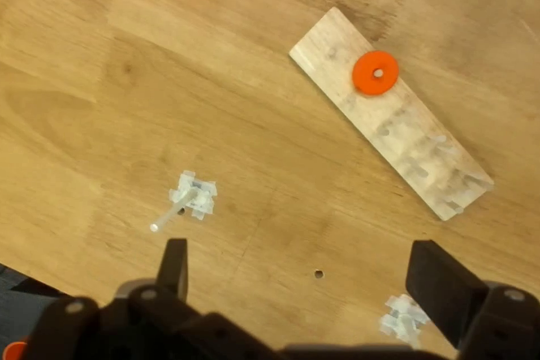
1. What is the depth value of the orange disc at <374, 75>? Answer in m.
0.358 m
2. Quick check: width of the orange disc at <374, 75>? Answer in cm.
3.8 cm
